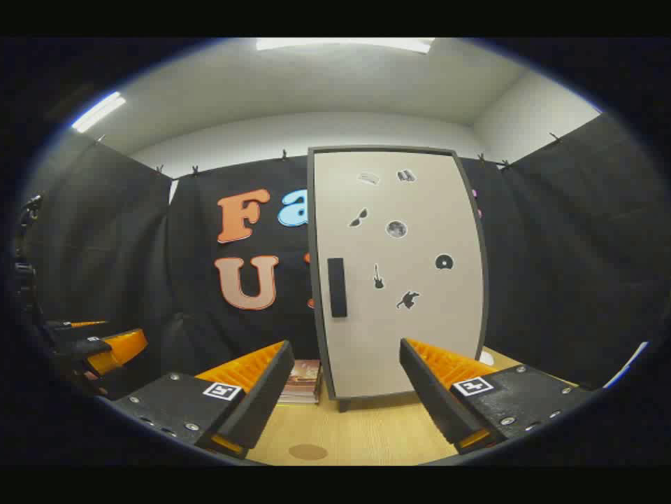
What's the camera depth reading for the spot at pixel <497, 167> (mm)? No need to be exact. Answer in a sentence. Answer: The z-distance from the camera to the spot at pixel <497, 167> is 967 mm.
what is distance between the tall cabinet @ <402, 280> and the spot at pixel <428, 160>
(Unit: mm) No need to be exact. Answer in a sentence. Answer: The tall cabinet @ <402, 280> and the spot at pixel <428, 160> are 321 mm apart.
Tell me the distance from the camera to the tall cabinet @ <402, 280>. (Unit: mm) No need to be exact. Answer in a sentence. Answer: From the viewpoint of this photo, the tall cabinet @ <402, 280> is 386 mm away.
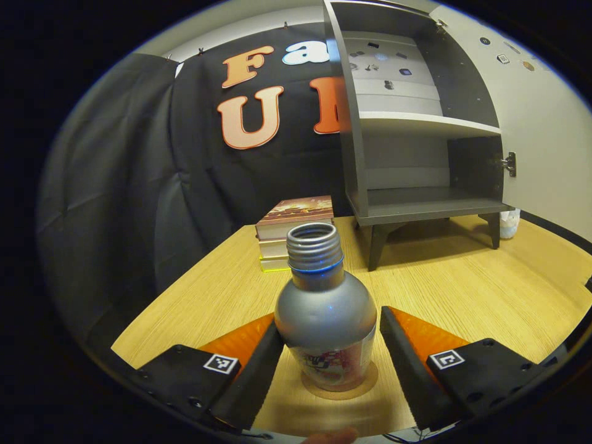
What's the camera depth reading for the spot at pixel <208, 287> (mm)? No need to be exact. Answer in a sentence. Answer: The z-distance from the camera to the spot at pixel <208, 287> is 405 mm.
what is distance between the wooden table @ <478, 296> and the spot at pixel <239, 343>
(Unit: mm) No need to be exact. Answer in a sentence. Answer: The wooden table @ <478, 296> and the spot at pixel <239, 343> are 361 mm apart.
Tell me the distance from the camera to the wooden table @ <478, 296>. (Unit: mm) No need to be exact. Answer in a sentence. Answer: From the viewpoint of this photo, the wooden table @ <478, 296> is 206 mm away.
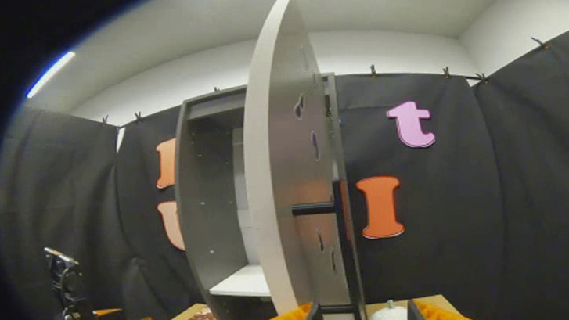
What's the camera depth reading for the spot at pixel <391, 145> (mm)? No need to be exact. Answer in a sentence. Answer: The z-distance from the camera to the spot at pixel <391, 145> is 927 mm.
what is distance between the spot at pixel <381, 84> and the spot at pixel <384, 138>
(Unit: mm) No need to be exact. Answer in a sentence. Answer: The spot at pixel <381, 84> and the spot at pixel <384, 138> are 330 mm apart.
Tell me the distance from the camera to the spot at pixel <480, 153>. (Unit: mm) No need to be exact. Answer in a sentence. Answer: From the viewpoint of this photo, the spot at pixel <480, 153> is 796 mm away.
